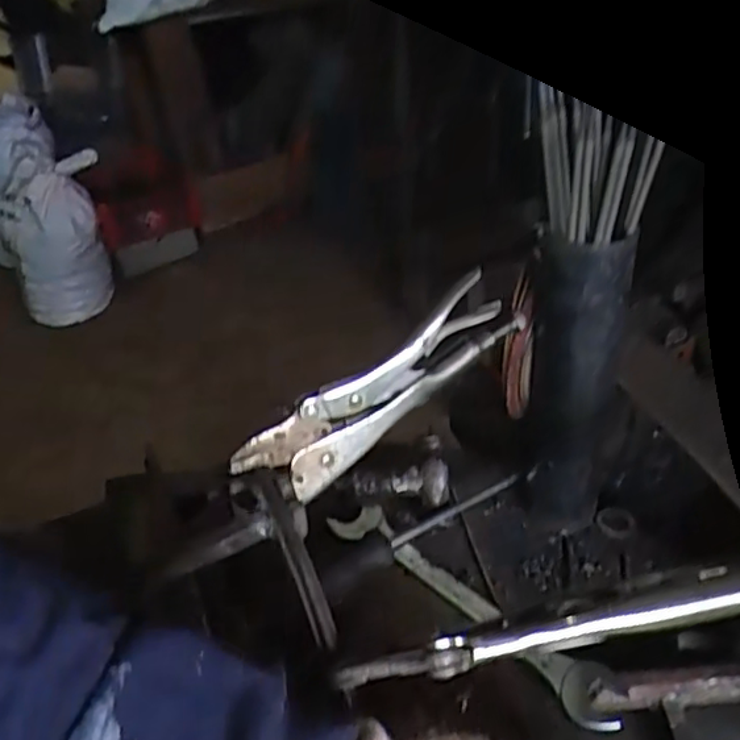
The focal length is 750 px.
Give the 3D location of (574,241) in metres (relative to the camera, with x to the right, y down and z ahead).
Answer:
(0.111, -0.070, 0.407)

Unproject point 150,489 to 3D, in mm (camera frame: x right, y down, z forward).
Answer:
(-146, 79, 500)

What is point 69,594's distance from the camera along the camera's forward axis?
234 millimetres

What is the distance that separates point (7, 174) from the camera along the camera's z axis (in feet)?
7.789

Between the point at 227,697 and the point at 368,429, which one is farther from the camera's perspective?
the point at 368,429

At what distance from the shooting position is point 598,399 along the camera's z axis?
1.506 ft

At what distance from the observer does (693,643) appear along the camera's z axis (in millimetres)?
423

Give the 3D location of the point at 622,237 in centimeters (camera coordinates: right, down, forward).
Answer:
(13.7, -7.2, 40.6)

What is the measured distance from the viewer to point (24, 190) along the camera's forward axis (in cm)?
212.3

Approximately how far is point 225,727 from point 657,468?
44.5 cm

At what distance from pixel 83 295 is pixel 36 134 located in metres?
0.564

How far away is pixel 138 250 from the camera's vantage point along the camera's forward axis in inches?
100.60

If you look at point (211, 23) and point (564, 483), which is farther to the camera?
point (211, 23)

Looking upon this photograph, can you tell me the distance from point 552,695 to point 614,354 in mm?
195

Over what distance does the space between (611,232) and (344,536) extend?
248 millimetres

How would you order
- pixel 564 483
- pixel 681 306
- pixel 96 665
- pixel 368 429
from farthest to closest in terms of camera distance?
pixel 681 306, pixel 564 483, pixel 368 429, pixel 96 665

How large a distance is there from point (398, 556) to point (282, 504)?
0.497 feet

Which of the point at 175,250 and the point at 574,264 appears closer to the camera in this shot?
the point at 574,264

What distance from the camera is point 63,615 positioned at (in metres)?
0.226

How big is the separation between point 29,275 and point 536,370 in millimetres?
2252

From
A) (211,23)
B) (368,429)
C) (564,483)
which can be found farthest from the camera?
(211,23)

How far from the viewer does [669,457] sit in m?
0.592

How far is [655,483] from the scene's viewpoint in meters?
0.573
